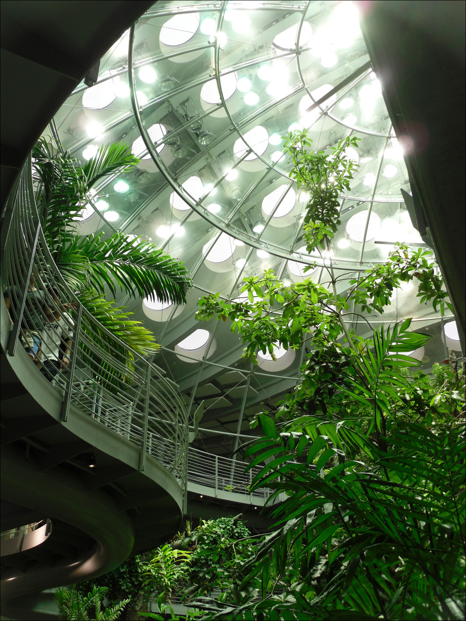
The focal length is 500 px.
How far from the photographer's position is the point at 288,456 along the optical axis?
100 inches

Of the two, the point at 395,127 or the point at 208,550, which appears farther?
the point at 208,550

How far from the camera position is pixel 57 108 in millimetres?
3057

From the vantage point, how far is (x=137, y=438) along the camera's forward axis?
6574 mm

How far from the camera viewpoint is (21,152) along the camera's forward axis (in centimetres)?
329

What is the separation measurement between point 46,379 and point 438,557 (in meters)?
3.74

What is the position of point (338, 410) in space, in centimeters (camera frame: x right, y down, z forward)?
(94, 89, 443)

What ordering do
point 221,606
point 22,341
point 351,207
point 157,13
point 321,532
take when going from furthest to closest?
point 351,207 > point 157,13 > point 22,341 > point 221,606 > point 321,532

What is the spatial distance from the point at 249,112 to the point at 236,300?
608 cm

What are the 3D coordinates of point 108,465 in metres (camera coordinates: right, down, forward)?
(-1.49, 1.86, 5.96)

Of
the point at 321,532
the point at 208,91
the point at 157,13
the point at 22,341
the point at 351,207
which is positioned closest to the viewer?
the point at 321,532

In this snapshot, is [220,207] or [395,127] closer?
[395,127]

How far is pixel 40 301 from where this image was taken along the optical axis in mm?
6074

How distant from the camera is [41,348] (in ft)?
16.8

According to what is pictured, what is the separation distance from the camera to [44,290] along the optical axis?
4.80 meters

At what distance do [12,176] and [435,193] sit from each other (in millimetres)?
2766

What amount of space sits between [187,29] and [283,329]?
8.40m

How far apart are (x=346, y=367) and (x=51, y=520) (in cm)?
528

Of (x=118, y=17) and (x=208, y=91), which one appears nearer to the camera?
(x=118, y=17)

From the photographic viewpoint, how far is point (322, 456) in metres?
2.22

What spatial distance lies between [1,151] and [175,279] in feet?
15.6

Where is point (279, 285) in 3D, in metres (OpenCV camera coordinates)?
(0.52, -0.29, 5.60)

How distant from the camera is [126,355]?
274 inches
